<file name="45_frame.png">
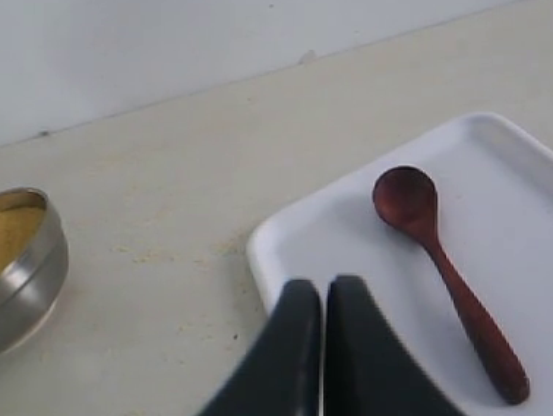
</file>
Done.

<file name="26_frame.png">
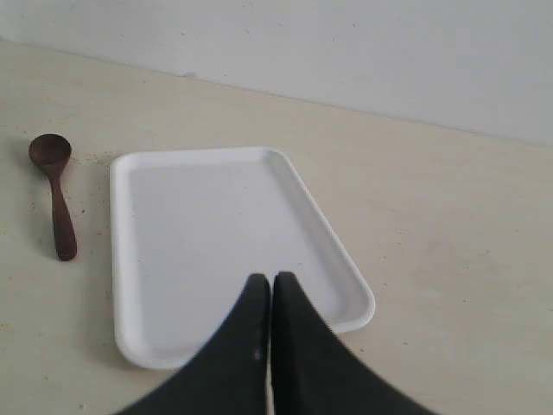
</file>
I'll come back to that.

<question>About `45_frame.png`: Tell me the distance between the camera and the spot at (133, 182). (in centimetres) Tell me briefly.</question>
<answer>The spot at (133, 182) sits 65.4 centimetres from the camera.</answer>
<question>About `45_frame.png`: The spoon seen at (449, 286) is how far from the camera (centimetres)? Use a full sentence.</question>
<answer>The camera is separated from the spoon seen at (449, 286) by 38.5 centimetres.</answer>
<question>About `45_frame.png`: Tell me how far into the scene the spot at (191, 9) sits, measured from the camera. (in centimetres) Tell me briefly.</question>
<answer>The spot at (191, 9) is at a depth of 69.5 centimetres.</answer>
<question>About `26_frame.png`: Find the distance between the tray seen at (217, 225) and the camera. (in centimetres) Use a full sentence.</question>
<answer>Looking through the camera, the tray seen at (217, 225) is about 40.9 centimetres away.</answer>
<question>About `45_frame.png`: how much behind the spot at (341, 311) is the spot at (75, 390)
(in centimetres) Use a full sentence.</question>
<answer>Behind the spot at (341, 311), at a greater camera distance, sits the spot at (75, 390), by 36.2 centimetres.</answer>
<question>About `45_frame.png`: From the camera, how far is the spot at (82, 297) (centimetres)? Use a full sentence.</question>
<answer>From where the picture was taken, the spot at (82, 297) is about 54.2 centimetres away.</answer>
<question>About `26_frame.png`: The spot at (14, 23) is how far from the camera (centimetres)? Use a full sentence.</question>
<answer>From where the picture was taken, the spot at (14, 23) is about 67.8 centimetres away.</answer>
